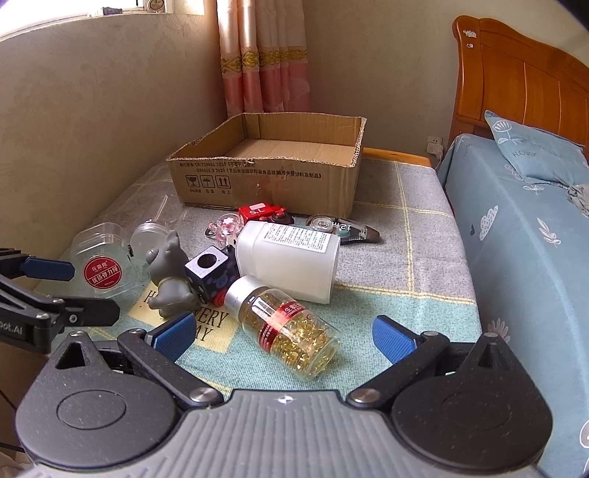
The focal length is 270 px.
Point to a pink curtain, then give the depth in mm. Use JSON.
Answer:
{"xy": [261, 55], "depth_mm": 669}

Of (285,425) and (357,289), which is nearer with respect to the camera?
(285,425)

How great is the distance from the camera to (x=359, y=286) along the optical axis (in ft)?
0.86

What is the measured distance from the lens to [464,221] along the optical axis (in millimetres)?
886

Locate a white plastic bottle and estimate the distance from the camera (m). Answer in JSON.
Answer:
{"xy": [290, 257], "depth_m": 0.221}

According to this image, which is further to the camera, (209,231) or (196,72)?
(196,72)

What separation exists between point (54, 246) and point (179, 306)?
0.966 feet

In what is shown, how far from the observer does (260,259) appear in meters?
0.23

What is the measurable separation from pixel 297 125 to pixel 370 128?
98.6cm

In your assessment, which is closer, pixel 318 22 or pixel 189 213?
pixel 189 213

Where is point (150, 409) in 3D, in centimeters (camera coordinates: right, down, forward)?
(-3.0, 3.4, 4.8)

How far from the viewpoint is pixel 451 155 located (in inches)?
41.35

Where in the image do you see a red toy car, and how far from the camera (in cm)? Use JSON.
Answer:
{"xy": [261, 213], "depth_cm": 31.3}

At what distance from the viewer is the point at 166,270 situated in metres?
0.23

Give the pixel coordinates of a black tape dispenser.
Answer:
[346, 230]

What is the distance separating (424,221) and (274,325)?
26.0 cm

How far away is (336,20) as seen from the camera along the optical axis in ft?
3.09

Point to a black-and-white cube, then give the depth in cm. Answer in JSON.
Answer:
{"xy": [211, 268], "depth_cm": 22.4}

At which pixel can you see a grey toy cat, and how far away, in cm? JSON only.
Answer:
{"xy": [170, 272], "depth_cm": 23.6}

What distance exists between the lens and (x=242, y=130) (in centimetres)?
52.6

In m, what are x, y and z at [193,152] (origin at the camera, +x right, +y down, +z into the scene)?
(-0.144, -0.158, 0.398)

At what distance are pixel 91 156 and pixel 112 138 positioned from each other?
60mm

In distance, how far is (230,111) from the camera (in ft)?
2.41
